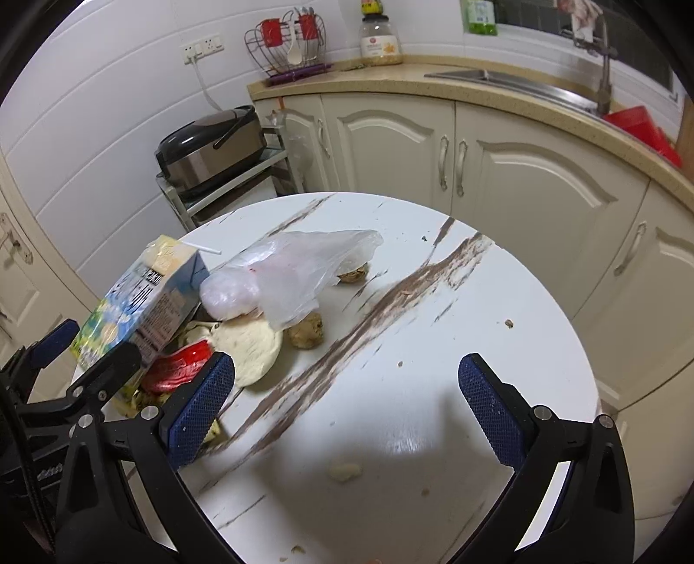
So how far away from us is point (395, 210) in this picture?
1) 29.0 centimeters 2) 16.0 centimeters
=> 1) 29.0 centimeters
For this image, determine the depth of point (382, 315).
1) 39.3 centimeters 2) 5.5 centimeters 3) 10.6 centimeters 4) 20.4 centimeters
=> 4) 20.4 centimeters
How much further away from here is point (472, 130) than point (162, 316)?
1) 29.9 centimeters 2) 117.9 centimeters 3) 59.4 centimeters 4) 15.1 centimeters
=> 1) 29.9 centimeters
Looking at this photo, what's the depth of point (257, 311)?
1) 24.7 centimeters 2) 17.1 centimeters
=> 2) 17.1 centimeters
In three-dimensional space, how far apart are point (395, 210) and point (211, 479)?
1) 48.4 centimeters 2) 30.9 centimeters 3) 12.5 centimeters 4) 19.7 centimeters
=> 2) 30.9 centimeters
